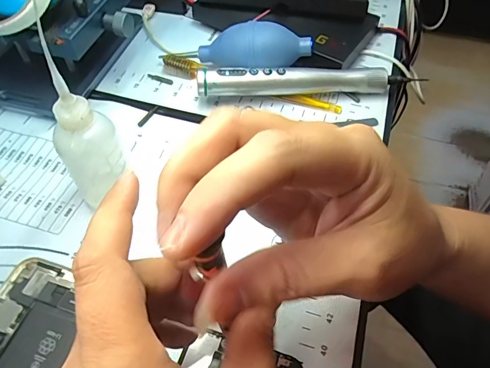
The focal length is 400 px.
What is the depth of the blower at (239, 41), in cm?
36.6
